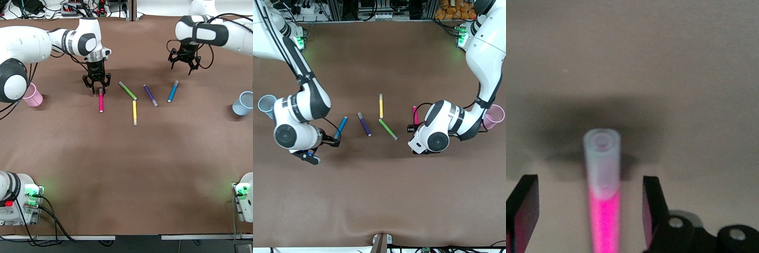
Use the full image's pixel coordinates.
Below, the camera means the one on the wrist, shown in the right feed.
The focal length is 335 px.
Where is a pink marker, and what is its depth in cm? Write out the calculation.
Location: (603, 215)
Endpoints: (588, 203), (619, 203)
Apparent size = 619 - 588 = 31 px
Actual size ≈ 1.6 cm
Distance = focal length × actual size / apparent size = 335 × 1.6 / 31 = 17.3 cm
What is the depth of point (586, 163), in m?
0.168
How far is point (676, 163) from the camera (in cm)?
16.7
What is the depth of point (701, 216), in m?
0.199
